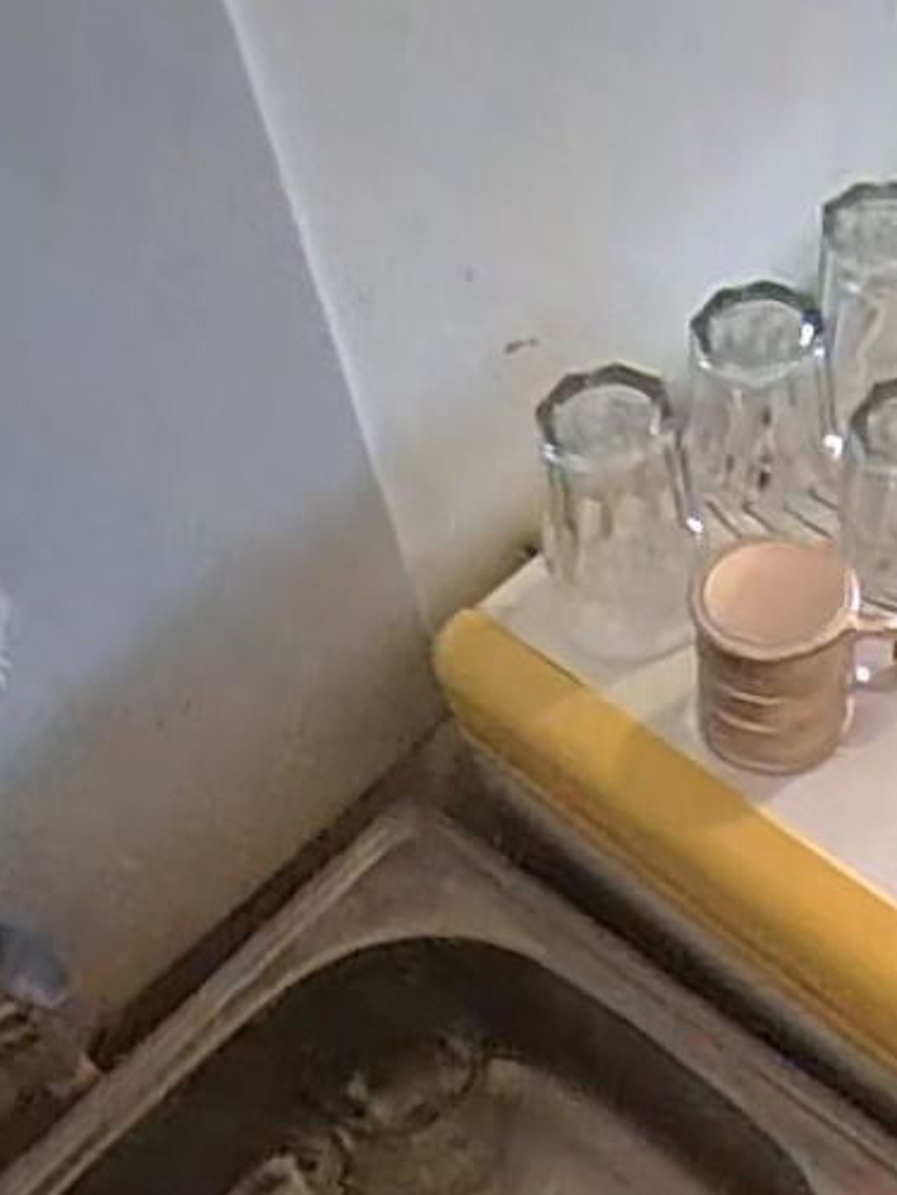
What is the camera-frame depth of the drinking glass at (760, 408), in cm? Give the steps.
Opposite edges: (760, 280), (760, 528)
Actual size across the view ≈ 12.5 cm
Size in pixels = 528 − 280 = 248 px
Focal length ≈ 1510 px
Distance = focal length × actual size / size in pixels = 1510 × 12.5 / 248 = 76.1 cm
